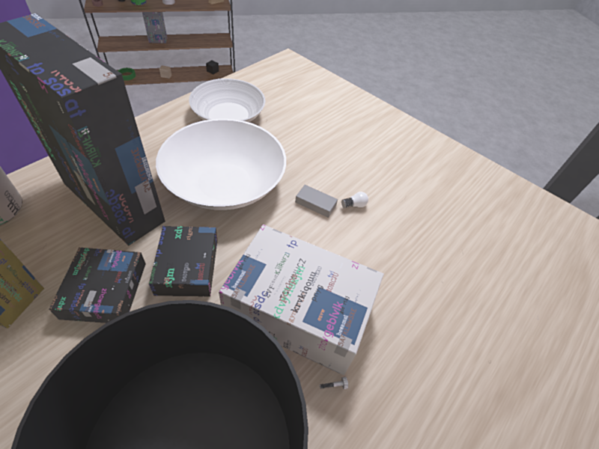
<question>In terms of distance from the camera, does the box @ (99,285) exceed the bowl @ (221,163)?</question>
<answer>No</answer>
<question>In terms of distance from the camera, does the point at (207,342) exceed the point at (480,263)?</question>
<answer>No</answer>
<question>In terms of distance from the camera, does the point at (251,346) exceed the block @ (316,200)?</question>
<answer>No</answer>
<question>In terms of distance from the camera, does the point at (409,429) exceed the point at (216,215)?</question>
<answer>No</answer>
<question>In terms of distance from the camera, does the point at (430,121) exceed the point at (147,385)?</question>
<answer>Yes</answer>
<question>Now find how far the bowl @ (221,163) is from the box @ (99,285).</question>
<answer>257 mm</answer>
